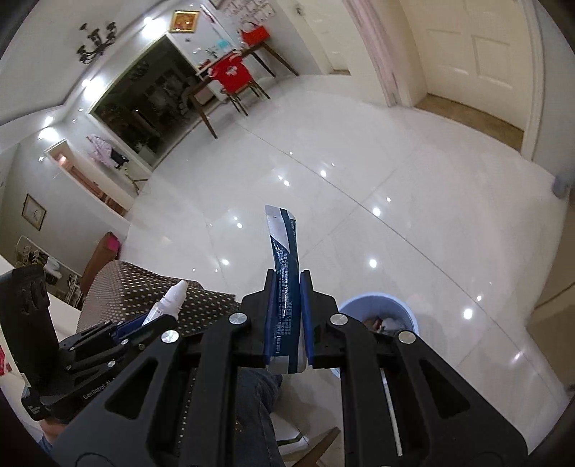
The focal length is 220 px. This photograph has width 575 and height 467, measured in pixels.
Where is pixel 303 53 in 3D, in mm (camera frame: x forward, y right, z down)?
(2056, 180, -1994)

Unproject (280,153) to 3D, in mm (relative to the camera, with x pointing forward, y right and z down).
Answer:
(1602, -60, -511)

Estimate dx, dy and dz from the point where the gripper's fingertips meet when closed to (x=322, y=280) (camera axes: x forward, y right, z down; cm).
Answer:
(77.6, 14.4, 20.4)

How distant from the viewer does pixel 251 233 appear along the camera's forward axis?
1292 millimetres

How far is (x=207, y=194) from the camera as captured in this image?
6.153 ft

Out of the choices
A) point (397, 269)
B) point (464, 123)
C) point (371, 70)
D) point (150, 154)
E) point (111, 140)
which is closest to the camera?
point (397, 269)

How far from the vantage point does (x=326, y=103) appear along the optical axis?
1730 mm

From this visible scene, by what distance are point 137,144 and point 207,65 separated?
7.569 ft

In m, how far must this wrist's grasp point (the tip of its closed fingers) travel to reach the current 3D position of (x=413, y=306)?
0.73

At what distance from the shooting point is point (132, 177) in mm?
3693

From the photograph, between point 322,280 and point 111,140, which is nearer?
point 322,280

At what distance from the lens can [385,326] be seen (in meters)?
0.60

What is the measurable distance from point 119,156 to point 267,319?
4.74m

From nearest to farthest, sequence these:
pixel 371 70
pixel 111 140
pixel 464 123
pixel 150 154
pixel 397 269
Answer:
1. pixel 397 269
2. pixel 464 123
3. pixel 371 70
4. pixel 111 140
5. pixel 150 154

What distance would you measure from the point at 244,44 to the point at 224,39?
1321 mm

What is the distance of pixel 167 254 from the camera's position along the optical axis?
170.9 cm

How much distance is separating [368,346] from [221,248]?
137.7 centimetres

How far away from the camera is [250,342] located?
0.07 metres

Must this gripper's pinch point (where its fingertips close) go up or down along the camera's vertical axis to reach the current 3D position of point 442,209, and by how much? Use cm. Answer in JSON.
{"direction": "up", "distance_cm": 9.3}

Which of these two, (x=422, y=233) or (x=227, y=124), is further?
(x=227, y=124)

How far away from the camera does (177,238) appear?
174.7 centimetres

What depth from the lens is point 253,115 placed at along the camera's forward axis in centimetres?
240.6

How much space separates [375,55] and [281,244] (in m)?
1.38

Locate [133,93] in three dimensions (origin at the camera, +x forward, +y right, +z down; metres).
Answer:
(3.299, -3.345, -2.785)

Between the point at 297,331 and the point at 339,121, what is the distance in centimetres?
162.9

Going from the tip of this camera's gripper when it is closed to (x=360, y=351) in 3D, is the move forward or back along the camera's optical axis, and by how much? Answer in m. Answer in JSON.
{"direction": "back", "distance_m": 0.070}

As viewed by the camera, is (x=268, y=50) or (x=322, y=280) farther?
(x=268, y=50)
